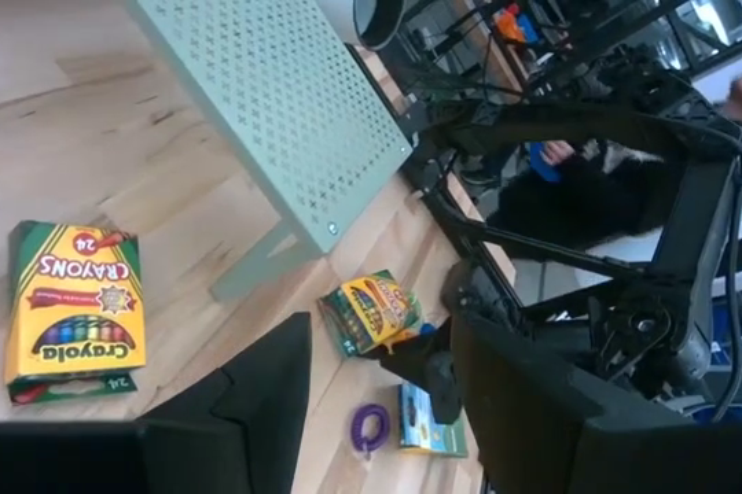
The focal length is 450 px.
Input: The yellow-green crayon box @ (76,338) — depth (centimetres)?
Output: Its depth is about 27.0 cm.
